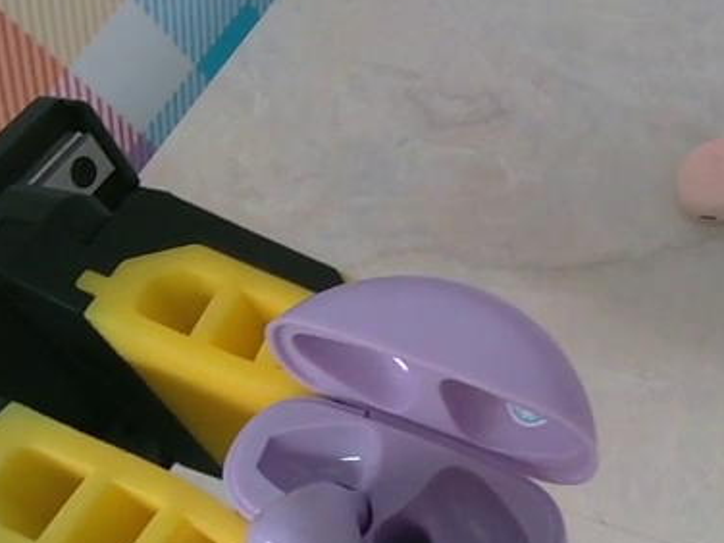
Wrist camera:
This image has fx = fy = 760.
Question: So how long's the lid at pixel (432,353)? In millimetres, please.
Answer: 40 millimetres.

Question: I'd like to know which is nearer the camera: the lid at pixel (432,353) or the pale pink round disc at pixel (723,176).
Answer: The lid.

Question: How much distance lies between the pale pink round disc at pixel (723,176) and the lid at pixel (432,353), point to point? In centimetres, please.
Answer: 36.8 centimetres.

